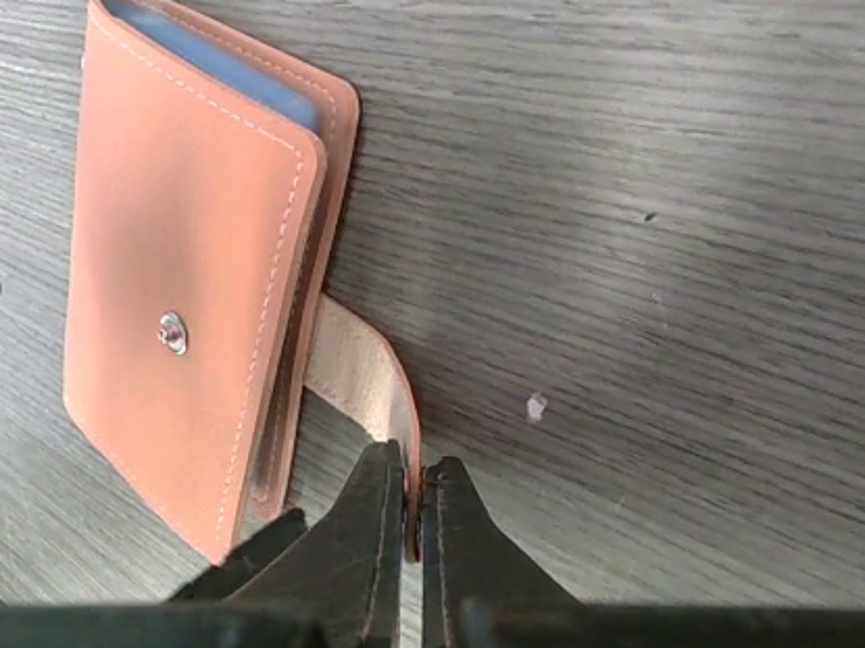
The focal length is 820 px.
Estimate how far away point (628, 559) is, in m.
0.14
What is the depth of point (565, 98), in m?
0.12
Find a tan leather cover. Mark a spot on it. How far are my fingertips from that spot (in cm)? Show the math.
Where the fingertips would meet: pixel (415, 470), depth ≈ 14.9 cm
Tan leather cover: pixel (207, 196), depth ≈ 15.1 cm
Forward = object depth - fingertip depth = 15.1 - 14.9 = 0.2 cm
Right of the fingertips ≈ -3.9 cm
Down from the fingertips ≈ -5.0 cm
Total distance = √(forward² + right² + down²) = √(0.2² + (-3.9)² + (-5.0)²) = 6.3 cm
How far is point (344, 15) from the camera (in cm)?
14.3
